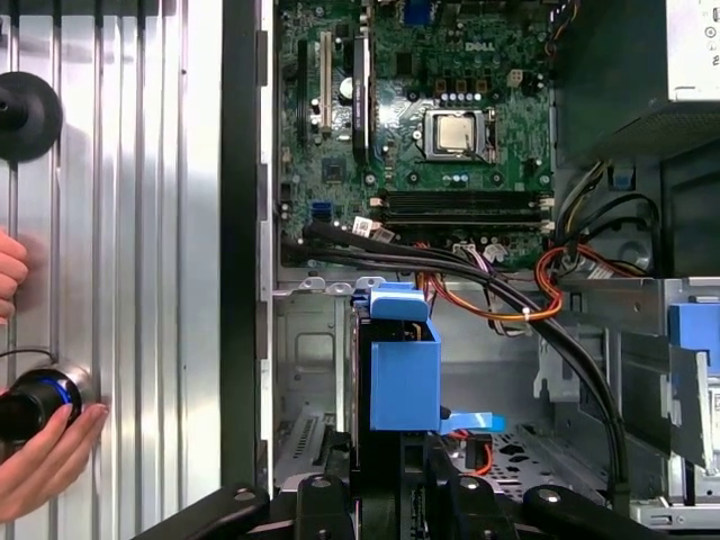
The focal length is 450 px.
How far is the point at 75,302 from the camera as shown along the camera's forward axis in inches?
16.16

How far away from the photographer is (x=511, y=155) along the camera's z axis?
0.399 m

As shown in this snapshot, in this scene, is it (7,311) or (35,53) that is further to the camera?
(35,53)

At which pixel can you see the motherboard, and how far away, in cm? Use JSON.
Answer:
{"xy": [451, 125], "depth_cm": 39.2}

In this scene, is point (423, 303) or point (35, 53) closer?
point (423, 303)

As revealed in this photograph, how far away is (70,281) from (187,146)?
0.166 metres

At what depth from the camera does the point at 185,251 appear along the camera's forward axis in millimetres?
414

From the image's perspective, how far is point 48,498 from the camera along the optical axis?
378 mm

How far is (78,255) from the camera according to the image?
1.350 feet

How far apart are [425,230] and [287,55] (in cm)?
20.1

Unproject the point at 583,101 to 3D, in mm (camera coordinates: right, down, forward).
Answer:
(182, -142, 360)

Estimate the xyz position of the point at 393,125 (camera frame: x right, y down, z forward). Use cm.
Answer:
(2.9, -13.5, 39.8)

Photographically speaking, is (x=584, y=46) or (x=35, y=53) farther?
(x=35, y=53)

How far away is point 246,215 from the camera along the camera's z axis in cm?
24.0

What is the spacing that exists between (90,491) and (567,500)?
45.3 cm

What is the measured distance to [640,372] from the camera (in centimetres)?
27.4

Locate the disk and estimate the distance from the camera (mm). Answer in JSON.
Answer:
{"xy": [402, 367], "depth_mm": 124}

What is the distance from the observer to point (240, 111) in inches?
9.49

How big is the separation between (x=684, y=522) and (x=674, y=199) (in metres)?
0.270
